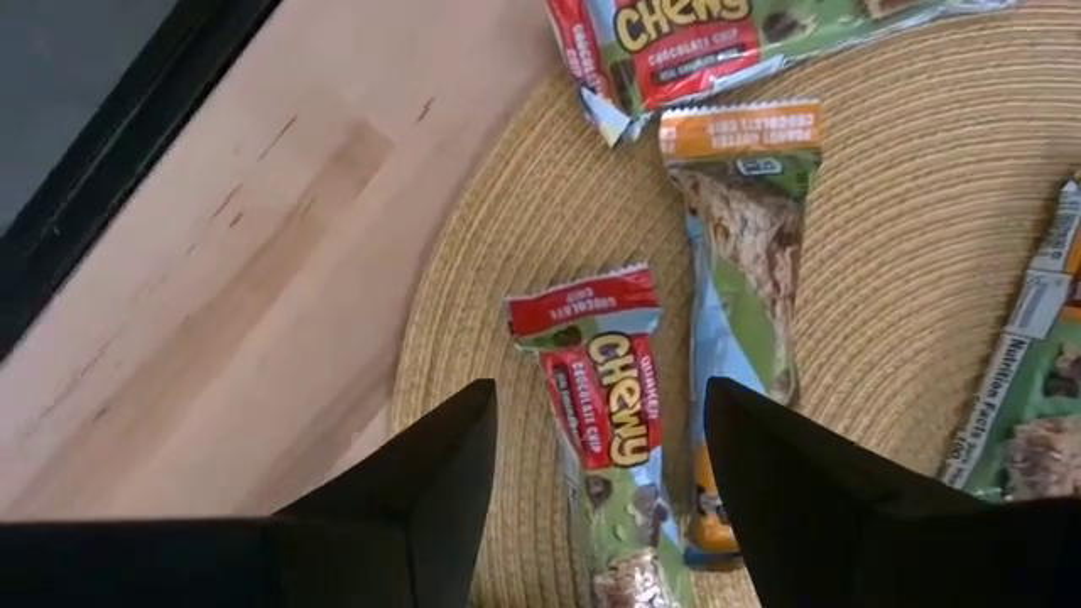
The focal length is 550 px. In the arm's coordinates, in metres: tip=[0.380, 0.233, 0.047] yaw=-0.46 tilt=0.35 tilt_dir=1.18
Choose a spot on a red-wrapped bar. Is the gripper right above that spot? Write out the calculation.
Red-wrapped bar: at (602, 429)
Where the gripper would land: (590, 371)
Offset right in the picture ≈ 0.003 m
Offset up in the picture ≈ -0.015 m
Picture right, in the arm's axes = (cos(yaw), sin(yaw)) = (cos(-0.46), sin(-0.46)) = (0.896, -0.444)
Picture up, in the arm's axes = (-sin(yaw), cos(yaw)) = (0.444, 0.896)
Move = offset right · picture right + offset up · picture up = 0.003 · (0.896, -0.444) + (-0.015) · (0.444, 0.896) = (-0.004, -0.015) m
Target = tip + move = (0.380, 0.233) + (-0.004, -0.015) = (0.376, 0.218) m
Distance to move = √((-0.004)² + (-0.015)²) = 0.016 m
Lined up (within 0.02 m)? 0.016 < 0.02, so yes
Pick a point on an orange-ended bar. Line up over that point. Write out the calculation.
Orange-ended bar: at (728, 269)
Where the gripper would land: (590, 371)
Offset right in the picture ≈ 0.036 m
Offset up in the picture ≈ 0.028 m
Picture right, in the arm's axes = (cos(yaw), sin(yaw)) = (cos(-0.46), sin(-0.46)) = (0.896, -0.444)
Picture up, in the arm's axes = (-sin(yaw), cos(yaw)) = (0.444, 0.896)
Move = offset right · picture right + offset up · picture up = 0.036 · (0.896, -0.444) + 0.028 · (0.444, 0.896) = (0.045, 0.009) m
Target = tip + move = (0.380, 0.233) + (0.045, 0.009) = (0.425, 0.242) m
Distance to move = √(0.045² + 0.009²) = 0.046 m
Lined up already (within 0.02 m)? 0.046 ≥ 0.02, so no
